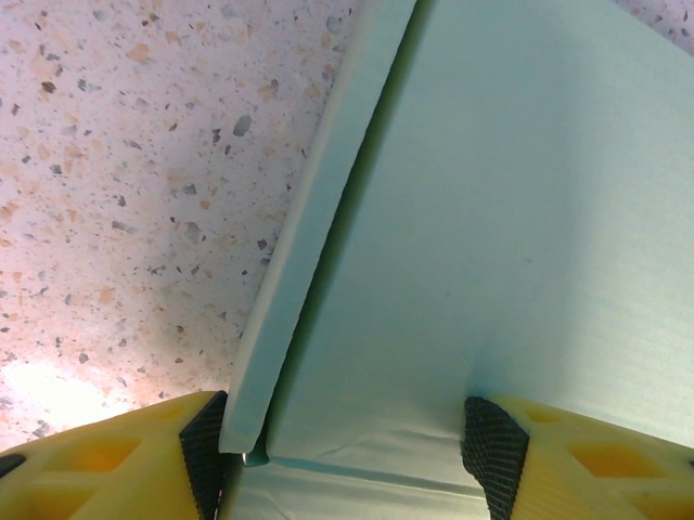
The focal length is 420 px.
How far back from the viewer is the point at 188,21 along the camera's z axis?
0.312 feet

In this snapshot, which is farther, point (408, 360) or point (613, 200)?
point (613, 200)

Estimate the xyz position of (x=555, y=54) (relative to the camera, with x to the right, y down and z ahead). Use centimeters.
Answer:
(5.6, -5.5, 11.2)

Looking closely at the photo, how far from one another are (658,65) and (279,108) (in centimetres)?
11.2

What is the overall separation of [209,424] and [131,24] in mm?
87

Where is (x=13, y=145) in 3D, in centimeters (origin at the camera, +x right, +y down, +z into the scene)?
(-7.3, -2.5, 9.1)

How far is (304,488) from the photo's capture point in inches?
3.81

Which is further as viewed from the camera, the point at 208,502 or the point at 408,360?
the point at 408,360

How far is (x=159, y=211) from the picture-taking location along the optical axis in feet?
0.33

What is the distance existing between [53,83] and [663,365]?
0.19m

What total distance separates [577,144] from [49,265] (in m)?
0.14

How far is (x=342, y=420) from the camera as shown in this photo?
98 mm

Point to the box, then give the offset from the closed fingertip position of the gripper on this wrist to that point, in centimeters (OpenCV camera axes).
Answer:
[488, 217], offset (3.6, -4.5, 1.7)

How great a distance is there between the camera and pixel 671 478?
0.06 meters

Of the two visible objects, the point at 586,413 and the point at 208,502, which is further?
the point at 586,413

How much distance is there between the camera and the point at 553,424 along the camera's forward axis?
73 mm

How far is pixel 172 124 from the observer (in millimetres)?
98

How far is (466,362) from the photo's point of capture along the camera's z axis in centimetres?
11.1
